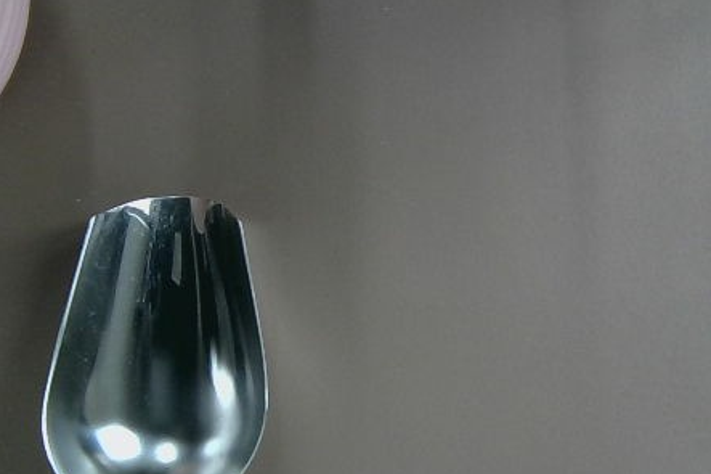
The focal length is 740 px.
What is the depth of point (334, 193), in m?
0.37
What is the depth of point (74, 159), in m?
0.36
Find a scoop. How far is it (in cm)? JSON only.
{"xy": [154, 400], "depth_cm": 34.1}
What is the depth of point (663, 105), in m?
0.38
